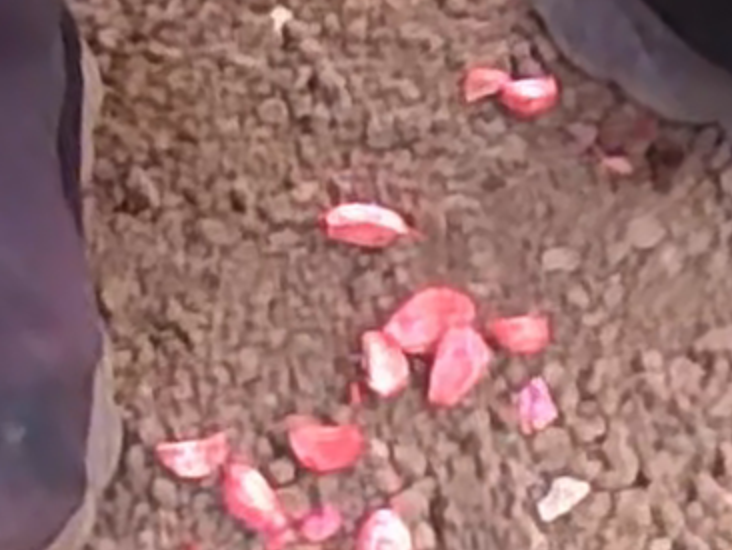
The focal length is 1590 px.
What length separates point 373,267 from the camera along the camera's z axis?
66.4 centimetres

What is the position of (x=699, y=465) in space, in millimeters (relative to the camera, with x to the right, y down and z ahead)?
(127, 72, 607)

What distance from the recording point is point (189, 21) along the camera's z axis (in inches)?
28.78

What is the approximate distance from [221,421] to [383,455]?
0.065 meters

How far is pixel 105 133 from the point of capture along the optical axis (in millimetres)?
696

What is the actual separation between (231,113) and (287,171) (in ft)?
0.128

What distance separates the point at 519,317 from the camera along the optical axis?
648 millimetres

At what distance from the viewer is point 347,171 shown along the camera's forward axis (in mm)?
691

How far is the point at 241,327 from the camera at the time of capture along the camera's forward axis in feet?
2.118

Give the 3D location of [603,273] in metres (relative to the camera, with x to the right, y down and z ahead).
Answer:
(0.097, -0.001, 0.655)

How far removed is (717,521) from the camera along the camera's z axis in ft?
1.959

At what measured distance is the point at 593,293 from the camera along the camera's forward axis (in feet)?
2.139

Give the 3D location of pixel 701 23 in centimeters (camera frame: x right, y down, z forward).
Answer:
(13.8, -10.4, 65.9)

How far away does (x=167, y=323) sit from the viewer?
0.648 meters
